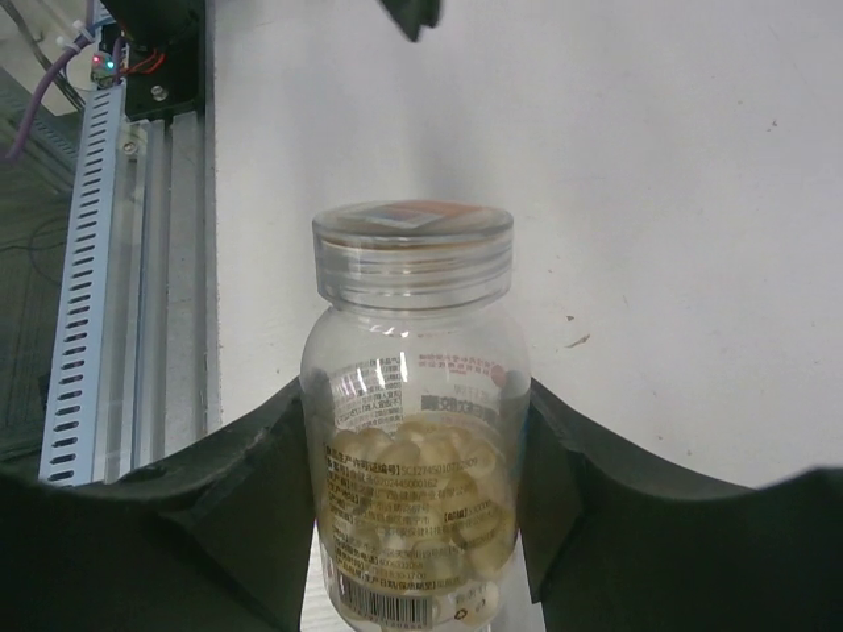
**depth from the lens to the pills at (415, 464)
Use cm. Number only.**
10

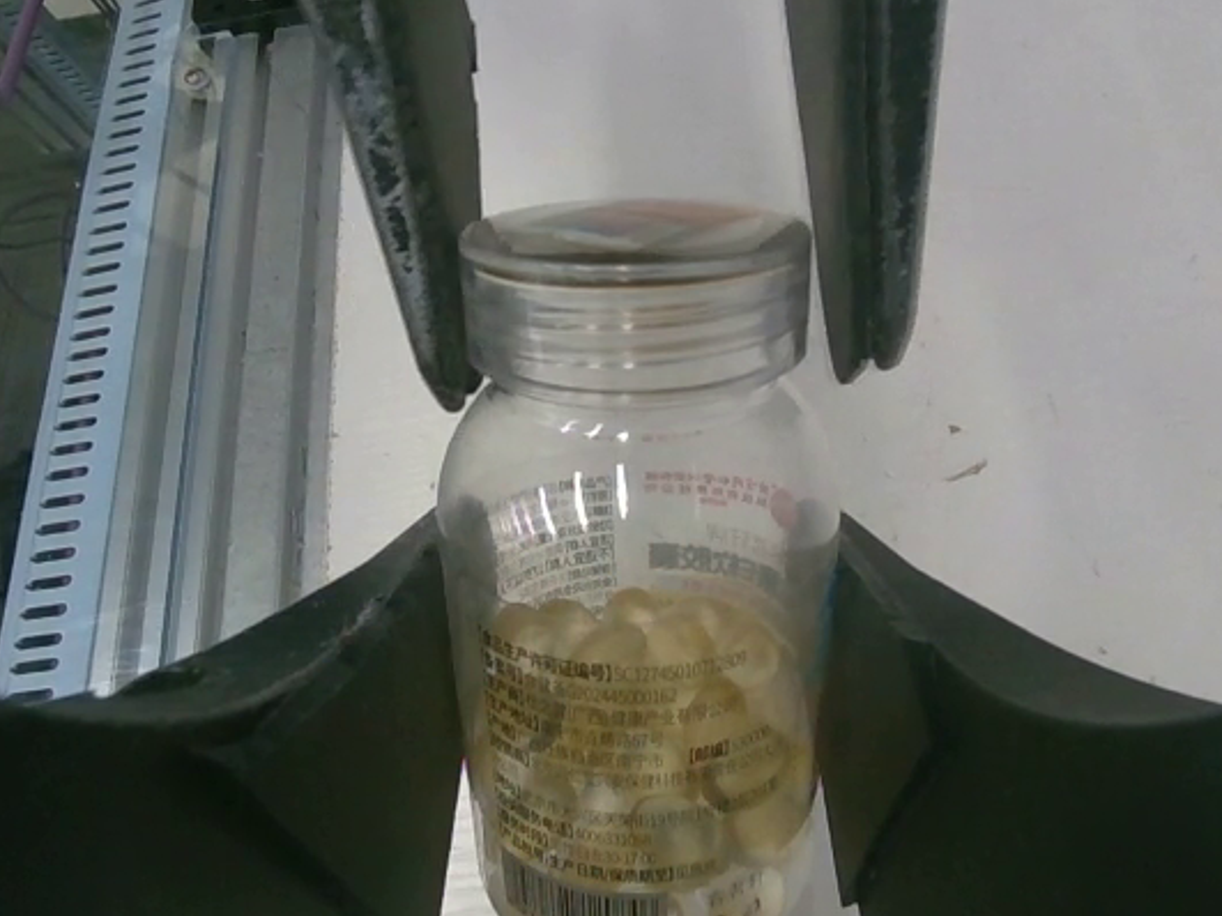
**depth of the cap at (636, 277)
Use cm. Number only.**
9

